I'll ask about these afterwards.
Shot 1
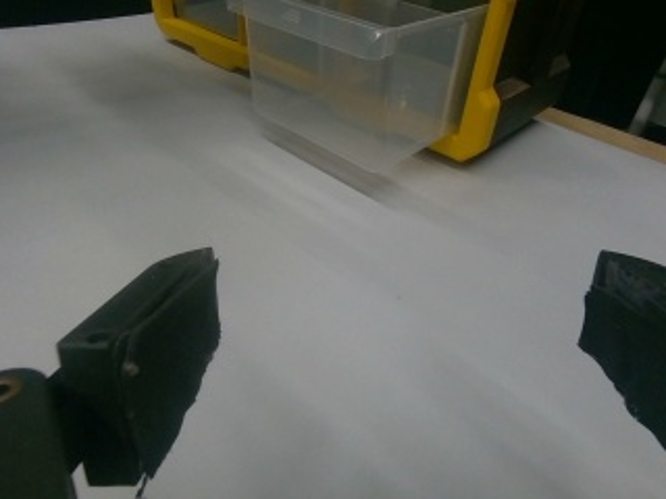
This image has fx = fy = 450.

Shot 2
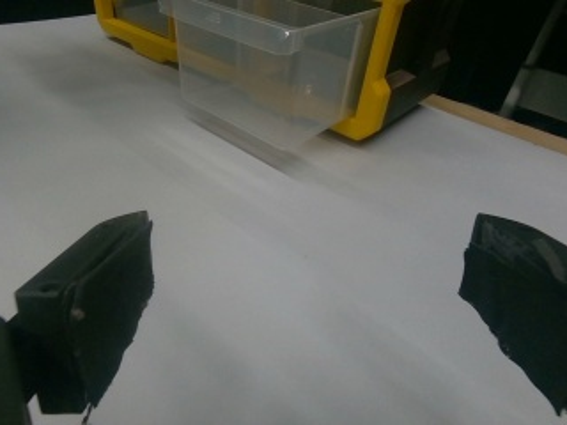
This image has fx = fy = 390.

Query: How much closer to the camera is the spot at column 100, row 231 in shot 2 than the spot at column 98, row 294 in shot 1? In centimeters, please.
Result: 12.8 cm
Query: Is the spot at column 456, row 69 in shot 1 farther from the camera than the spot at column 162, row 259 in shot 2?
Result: yep
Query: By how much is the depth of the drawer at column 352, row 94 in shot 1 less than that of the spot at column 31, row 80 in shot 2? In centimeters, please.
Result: 12.1 cm
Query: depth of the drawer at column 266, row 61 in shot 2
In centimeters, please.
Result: 23.4 cm
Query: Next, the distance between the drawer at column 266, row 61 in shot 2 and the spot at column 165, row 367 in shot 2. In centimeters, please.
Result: 17.9 cm
